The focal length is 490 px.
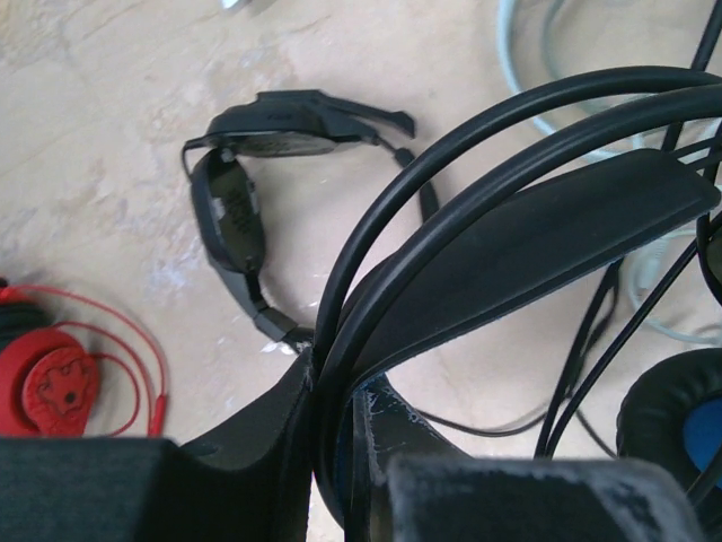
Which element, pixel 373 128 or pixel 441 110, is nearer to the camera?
pixel 373 128

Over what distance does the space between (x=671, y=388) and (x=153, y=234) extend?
381mm

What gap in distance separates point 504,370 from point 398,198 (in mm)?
260

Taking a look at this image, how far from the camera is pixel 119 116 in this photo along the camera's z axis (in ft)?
1.381

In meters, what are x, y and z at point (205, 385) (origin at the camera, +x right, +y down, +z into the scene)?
(-0.128, 0.094, 0.400)

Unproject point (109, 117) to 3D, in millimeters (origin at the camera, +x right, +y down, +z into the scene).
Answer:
(-218, -133, 423)

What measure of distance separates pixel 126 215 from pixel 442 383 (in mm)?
299

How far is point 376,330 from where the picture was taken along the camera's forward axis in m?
0.108

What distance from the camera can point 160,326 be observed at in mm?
410

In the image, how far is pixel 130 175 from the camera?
0.418 meters

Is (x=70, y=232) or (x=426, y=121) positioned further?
(x=70, y=232)

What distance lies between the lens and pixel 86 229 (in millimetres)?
430

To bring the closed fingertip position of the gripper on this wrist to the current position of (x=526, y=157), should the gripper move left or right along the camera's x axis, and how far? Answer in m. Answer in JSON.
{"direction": "right", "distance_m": 0.038}

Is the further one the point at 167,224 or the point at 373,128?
the point at 167,224

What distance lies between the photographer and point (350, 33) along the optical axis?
36.9 cm

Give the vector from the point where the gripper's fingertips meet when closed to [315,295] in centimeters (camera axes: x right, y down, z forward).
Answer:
(-3.0, -0.8, 22.8)

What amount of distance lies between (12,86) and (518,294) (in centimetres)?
52.7

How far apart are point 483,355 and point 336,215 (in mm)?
150

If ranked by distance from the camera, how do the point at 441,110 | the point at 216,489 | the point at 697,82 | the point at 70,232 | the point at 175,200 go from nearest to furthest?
1. the point at 216,489
2. the point at 697,82
3. the point at 441,110
4. the point at 175,200
5. the point at 70,232

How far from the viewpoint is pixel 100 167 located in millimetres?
425

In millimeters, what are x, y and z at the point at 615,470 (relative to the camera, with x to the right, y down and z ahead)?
(18, 14, 34)

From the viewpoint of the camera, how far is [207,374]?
1.313 ft

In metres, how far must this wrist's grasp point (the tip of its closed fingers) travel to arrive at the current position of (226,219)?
0.207

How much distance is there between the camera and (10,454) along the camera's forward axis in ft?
0.113

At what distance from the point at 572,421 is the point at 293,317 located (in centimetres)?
21.6

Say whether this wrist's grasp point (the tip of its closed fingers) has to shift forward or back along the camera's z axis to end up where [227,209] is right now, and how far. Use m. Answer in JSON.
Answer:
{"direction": "forward", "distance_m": 0.184}

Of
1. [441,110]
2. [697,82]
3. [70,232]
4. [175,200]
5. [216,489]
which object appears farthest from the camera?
[70,232]
